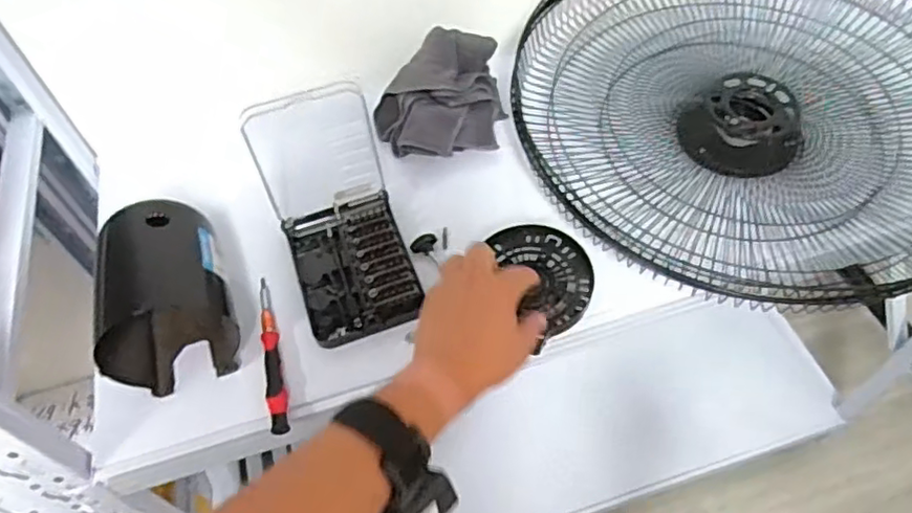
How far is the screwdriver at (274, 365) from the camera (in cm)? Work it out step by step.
Opposite edges: (265, 279), (278, 434)
True size across the line of sight ≈ 14.3 cm
Size in the image = √((278 - 265)² + (434 - 279)²) = 156 px
Focal length ≈ 650 px
Distance = focal length · true size / size in the image = 650 · 14.3 / 156 = 59.6 cm
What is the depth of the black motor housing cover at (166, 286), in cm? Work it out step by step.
Opposite edges: (166, 199), (166, 396)
True size across the line of sight ≈ 18.1 cm
Size in the image = 396 - 199 = 197 px
Distance = focal length · true size / size in the image = 650 · 18.1 / 197 = 59.7 cm
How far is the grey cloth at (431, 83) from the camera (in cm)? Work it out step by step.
Opposite edges: (373, 114), (506, 114)
True size across the line of sight ≈ 15.1 cm
Size in the image = 506 - 373 = 133 px
Distance = focal length · true size / size in the image = 650 · 15.1 / 133 = 73.8 cm
